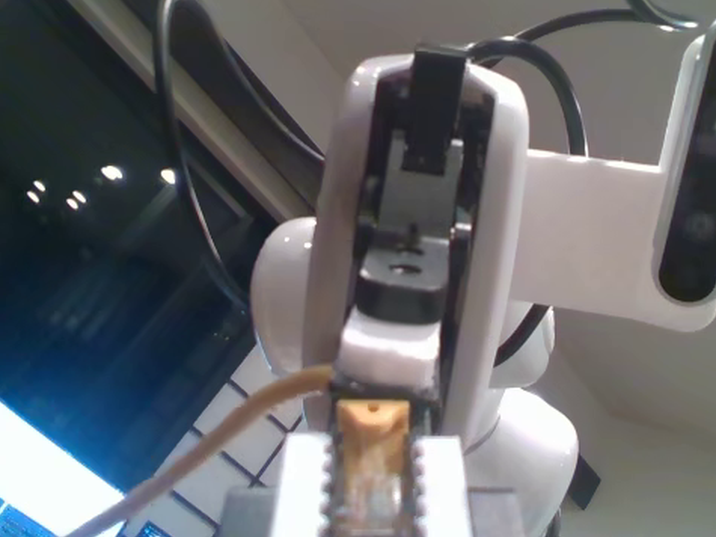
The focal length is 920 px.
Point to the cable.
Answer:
(140, 497)

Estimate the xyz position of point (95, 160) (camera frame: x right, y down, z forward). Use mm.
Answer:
(-778, -321, 2771)

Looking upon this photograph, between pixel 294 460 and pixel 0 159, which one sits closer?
pixel 294 460

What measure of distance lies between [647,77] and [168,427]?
184.5cm

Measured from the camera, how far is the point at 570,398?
3313 mm

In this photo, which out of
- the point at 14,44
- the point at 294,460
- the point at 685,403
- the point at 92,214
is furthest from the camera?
the point at 685,403

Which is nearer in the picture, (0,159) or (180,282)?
(0,159)

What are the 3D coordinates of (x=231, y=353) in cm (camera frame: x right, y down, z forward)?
(-42.3, 28.5, 310.8)

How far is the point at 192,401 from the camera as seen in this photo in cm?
301.0

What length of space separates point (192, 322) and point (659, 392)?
1.582 m

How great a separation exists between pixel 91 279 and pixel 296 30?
1031 mm

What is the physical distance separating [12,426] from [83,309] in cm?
79.6

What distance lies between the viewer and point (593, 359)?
313.1cm

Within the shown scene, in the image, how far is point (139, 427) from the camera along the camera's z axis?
2918 millimetres

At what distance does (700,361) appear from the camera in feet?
9.155

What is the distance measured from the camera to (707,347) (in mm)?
2700

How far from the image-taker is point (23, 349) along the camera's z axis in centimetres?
273.9

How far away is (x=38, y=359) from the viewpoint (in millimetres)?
2760
